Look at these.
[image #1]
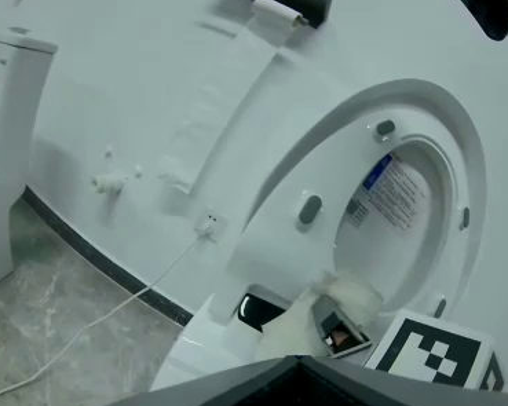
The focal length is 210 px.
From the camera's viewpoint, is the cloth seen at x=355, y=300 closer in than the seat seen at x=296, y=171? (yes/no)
yes

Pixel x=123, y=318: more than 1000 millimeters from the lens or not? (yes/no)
no

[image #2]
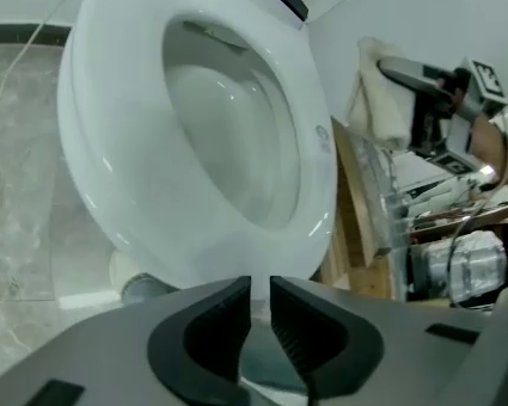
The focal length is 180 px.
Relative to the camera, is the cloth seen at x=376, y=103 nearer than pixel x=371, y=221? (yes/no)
yes

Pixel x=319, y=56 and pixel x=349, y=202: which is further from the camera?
pixel x=349, y=202

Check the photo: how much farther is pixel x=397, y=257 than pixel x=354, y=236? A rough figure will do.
213 millimeters

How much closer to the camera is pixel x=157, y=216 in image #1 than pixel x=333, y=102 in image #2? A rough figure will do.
348 millimeters

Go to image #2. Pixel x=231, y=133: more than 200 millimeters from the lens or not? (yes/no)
yes

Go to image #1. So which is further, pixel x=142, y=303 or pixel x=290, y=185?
pixel x=142, y=303

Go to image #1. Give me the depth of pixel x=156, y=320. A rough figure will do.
676 millimeters

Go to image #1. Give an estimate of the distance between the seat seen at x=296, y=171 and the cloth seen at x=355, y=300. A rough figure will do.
170 millimeters

